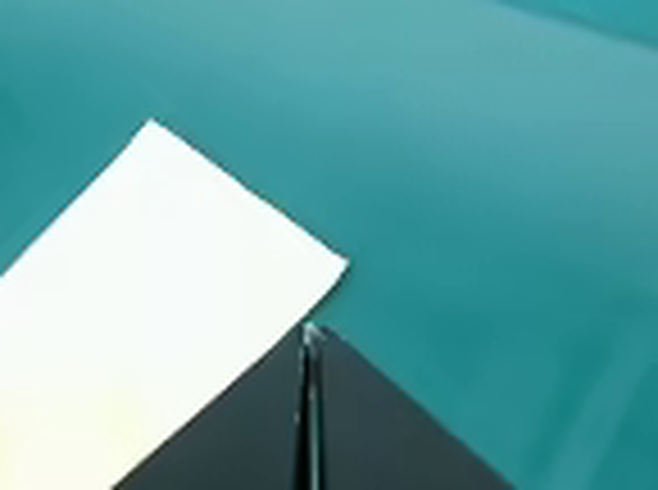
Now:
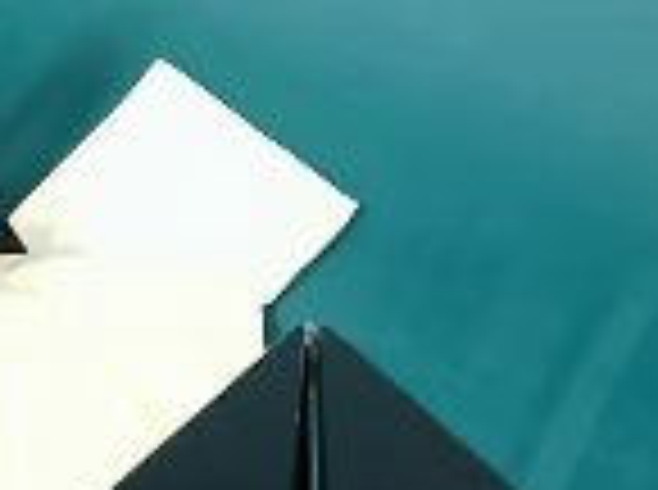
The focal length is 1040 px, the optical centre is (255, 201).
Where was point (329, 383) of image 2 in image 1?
on the gripper
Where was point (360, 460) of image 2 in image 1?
on the gripper
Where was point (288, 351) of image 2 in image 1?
on the gripper
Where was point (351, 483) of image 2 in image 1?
on the gripper
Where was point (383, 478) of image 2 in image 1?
on the gripper
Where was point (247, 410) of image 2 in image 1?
on the gripper
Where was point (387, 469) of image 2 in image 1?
on the gripper
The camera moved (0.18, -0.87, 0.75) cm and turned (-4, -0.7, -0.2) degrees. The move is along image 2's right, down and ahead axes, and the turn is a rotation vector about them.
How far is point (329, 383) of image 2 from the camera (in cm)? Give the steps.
Same point in image 1: it moves with the camera, so can't triangulate
Depth by eye ~ 14.5 cm
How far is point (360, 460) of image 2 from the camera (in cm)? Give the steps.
Same point in image 1: it moves with the camera, so can't triangulate
Depth by eye ~ 11.9 cm
